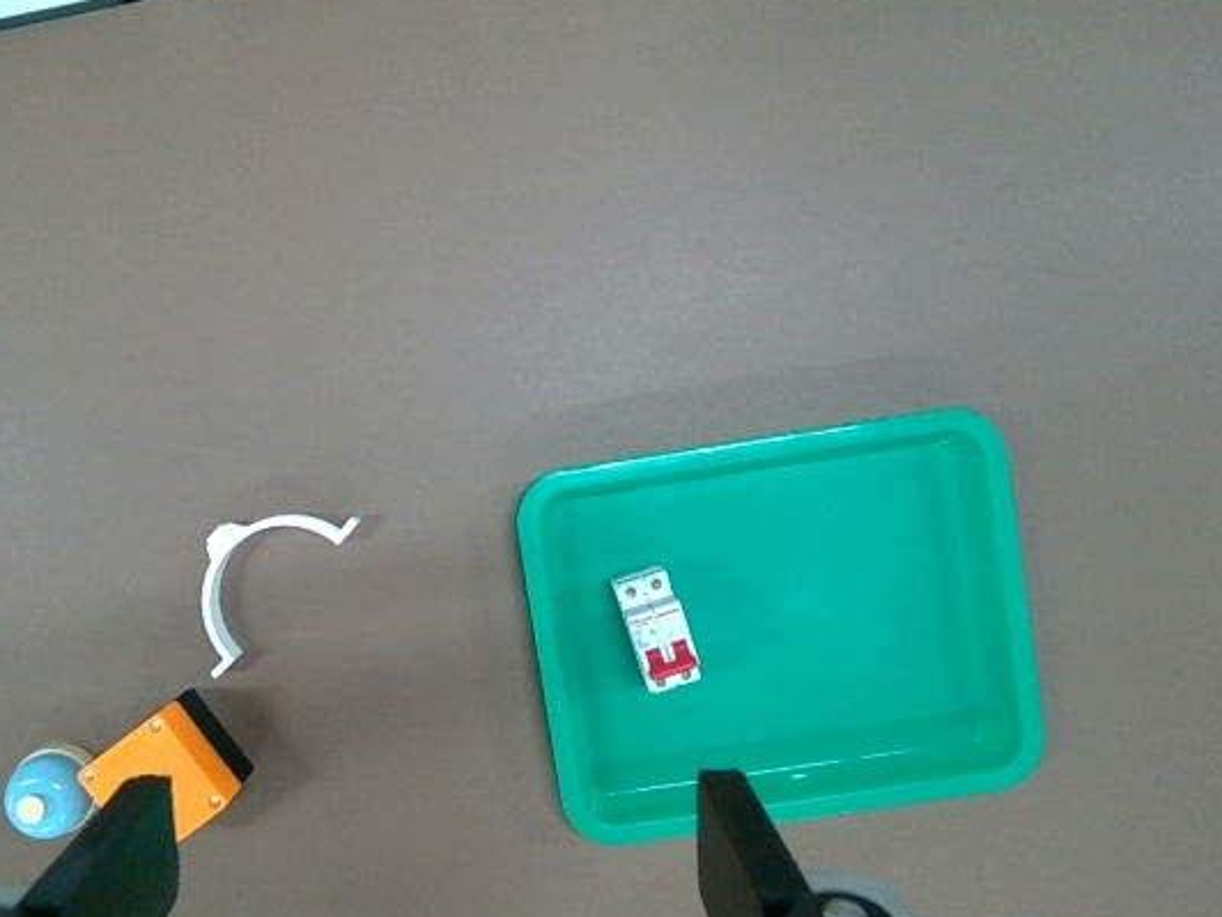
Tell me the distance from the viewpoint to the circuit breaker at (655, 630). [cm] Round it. 58
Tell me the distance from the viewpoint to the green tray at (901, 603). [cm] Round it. 62
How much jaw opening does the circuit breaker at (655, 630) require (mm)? 39
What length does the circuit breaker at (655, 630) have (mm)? 77
